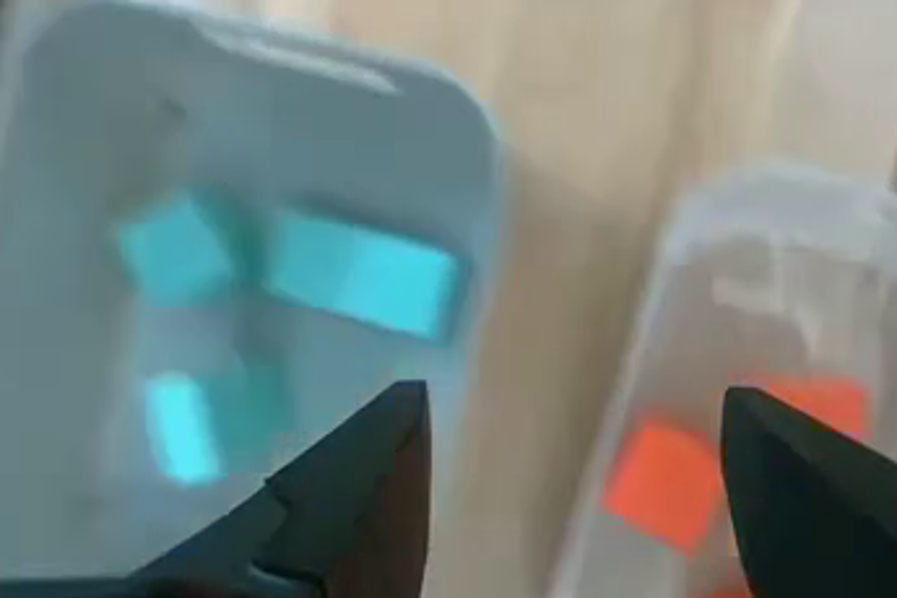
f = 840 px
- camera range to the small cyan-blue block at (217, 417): 24.2 cm
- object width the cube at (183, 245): 3.9 cm
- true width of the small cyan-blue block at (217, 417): 3.0 cm
